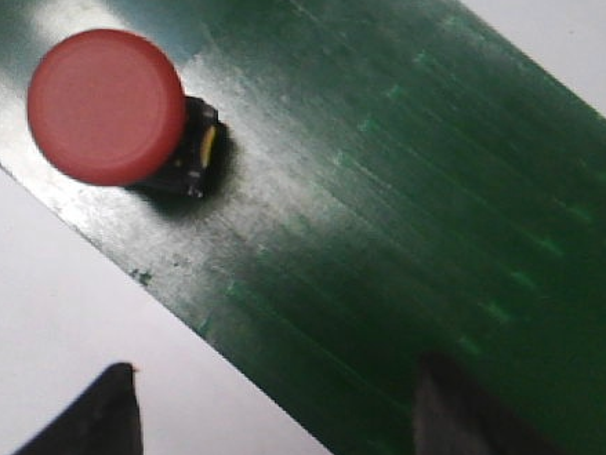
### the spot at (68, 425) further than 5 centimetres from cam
yes

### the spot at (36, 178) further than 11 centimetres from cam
yes

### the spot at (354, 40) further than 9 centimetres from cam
yes

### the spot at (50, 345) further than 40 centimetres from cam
no

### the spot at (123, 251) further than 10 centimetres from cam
yes

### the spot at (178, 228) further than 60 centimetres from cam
no

